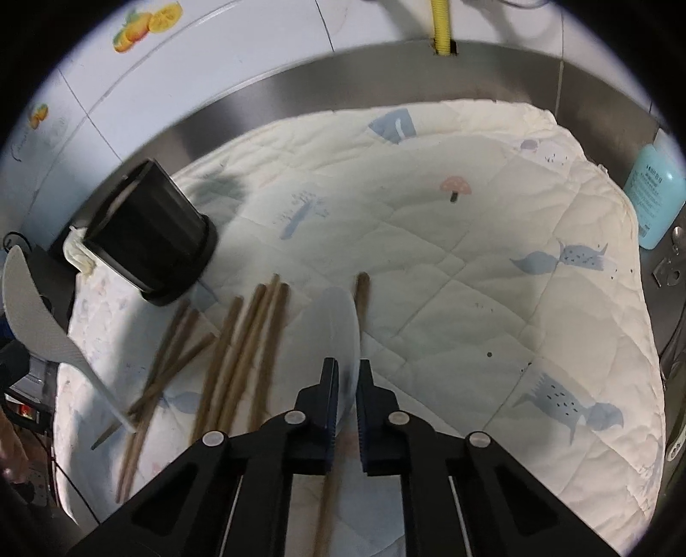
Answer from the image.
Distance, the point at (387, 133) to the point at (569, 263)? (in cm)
Around 20.8 cm, point to point.
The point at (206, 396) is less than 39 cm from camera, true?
yep
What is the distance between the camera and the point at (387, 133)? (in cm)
That's 23.0 cm.
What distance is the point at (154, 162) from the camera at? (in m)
Somewhere near 0.161 m.
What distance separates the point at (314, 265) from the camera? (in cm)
19.3 cm from the camera.
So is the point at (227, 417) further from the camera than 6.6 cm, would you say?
yep
